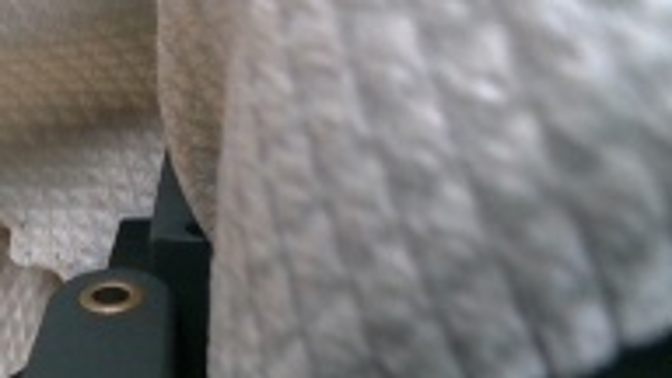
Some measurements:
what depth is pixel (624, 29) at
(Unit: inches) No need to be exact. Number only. 2
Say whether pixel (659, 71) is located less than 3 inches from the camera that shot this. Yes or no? yes
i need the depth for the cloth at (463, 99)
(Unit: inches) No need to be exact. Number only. 2
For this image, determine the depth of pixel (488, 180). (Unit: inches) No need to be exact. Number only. 2
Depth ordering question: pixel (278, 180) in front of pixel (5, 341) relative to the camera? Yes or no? yes
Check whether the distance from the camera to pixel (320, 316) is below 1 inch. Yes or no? no
